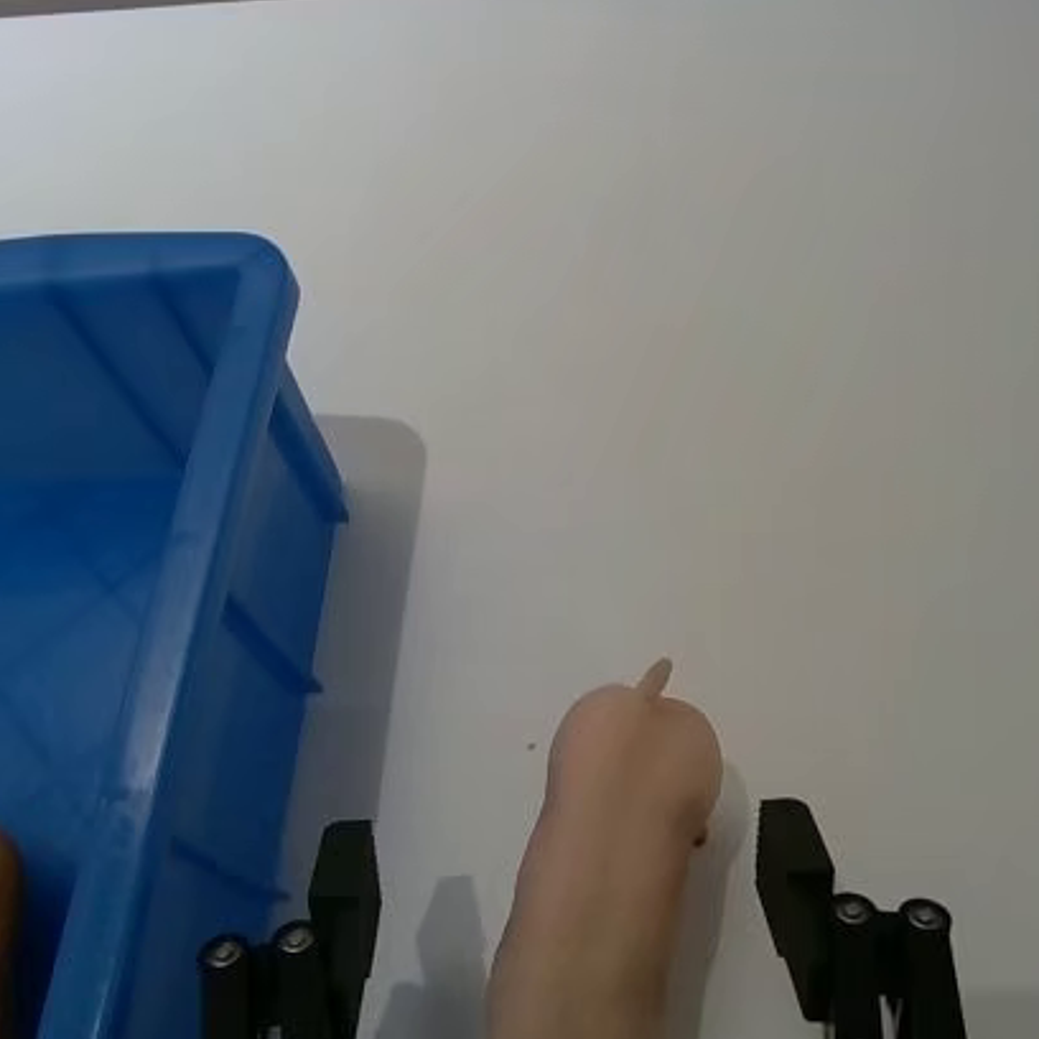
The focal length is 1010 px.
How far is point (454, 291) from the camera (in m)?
0.30
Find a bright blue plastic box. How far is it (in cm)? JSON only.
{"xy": [36, 500], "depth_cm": 26.9}
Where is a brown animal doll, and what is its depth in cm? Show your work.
Location: (635, 762)
Edge pixels: (530, 845), (684, 880)
Span in pixels = √((684 - 530)² + (880 - 845)²) = 158 px
Physical span ≈ 2.7 cm
Distance from the camera = focal length · physical span / span in pixels = 1010 · 2.7 / 158 = 17.3 cm
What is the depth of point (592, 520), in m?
0.25
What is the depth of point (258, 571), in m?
0.20
